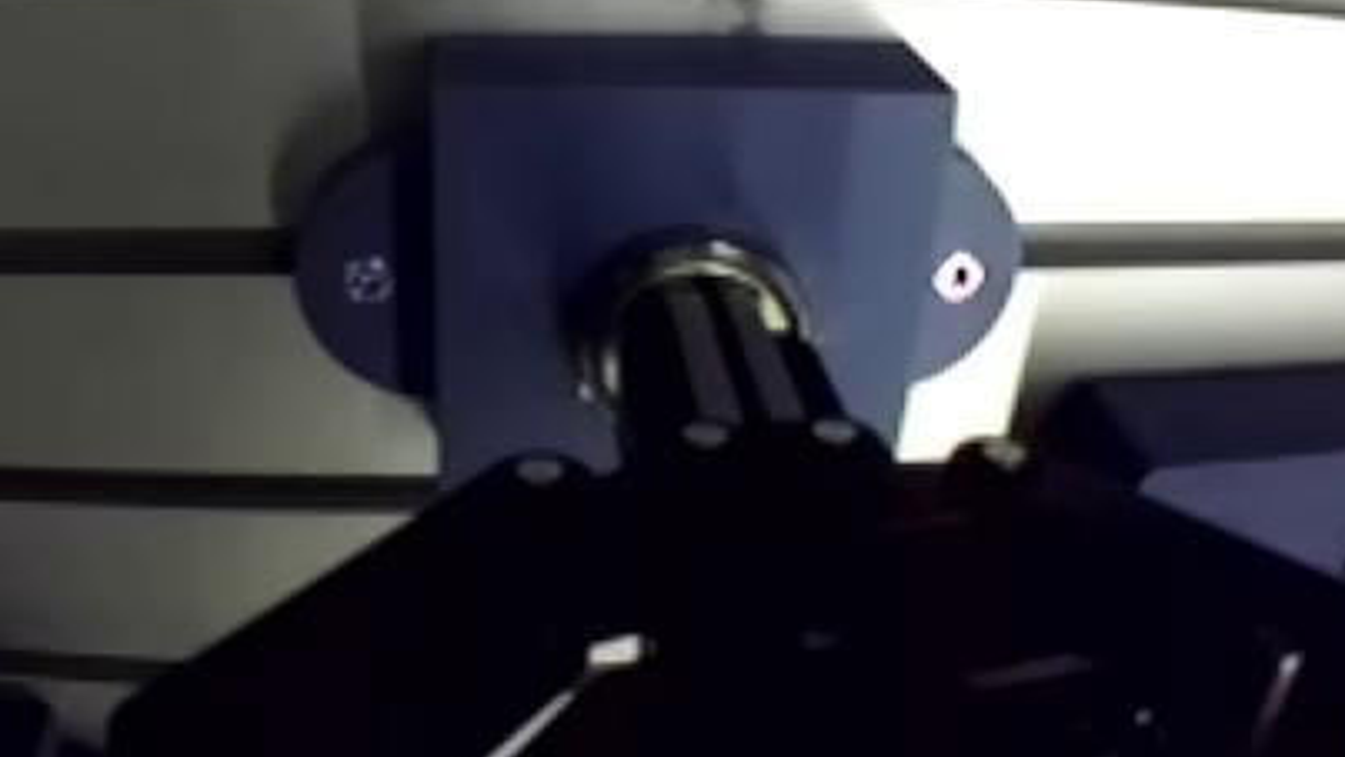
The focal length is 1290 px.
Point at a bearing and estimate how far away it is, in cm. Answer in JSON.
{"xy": [689, 265], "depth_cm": 17.8}
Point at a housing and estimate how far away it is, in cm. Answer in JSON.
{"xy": [545, 151], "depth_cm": 17.5}
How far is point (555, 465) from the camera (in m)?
0.13
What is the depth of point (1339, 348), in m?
0.22
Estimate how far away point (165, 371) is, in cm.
21.9
